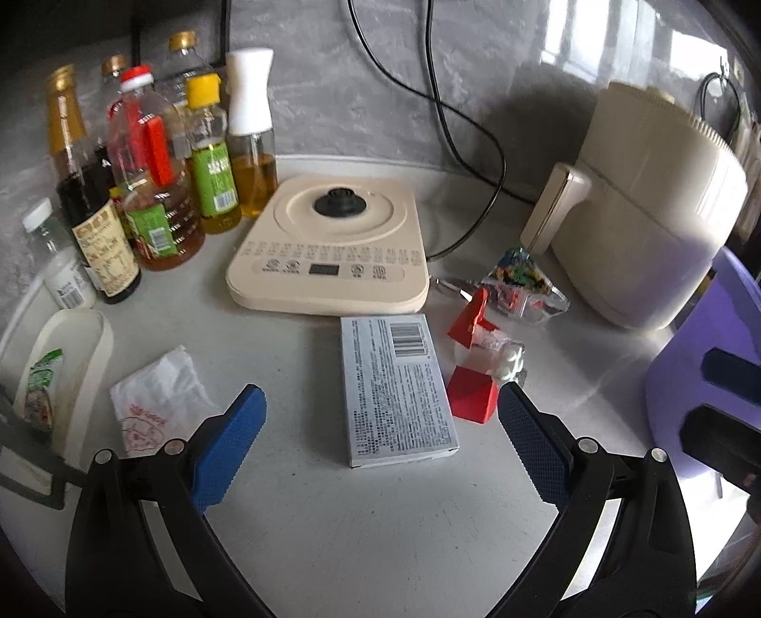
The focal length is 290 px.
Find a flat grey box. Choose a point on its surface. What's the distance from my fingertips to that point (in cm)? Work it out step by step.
Where the fingertips would meet: at (379, 381), depth ≈ 13.1 cm
Flat grey box: at (398, 388), depth ≈ 17.5 cm
Ahead = object depth - fingertip depth = 17.5 - 13.1 = 4.4 cm
Right of the fingertips ≈ 1.2 cm
Down from the fingertips ≈ 1.6 cm
Straight-line distance = √(ahead² + right² + down²) = √(4.4² + 1.2² + 1.6²) = 4.8 cm
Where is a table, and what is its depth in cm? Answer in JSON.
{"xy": [371, 533], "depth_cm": 13.0}
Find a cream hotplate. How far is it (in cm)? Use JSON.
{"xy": [333, 247], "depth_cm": 25.6}
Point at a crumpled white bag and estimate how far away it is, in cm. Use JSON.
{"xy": [155, 400], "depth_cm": 15.3}
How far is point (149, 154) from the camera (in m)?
0.173
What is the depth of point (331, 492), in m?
0.146
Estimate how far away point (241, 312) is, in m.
0.229
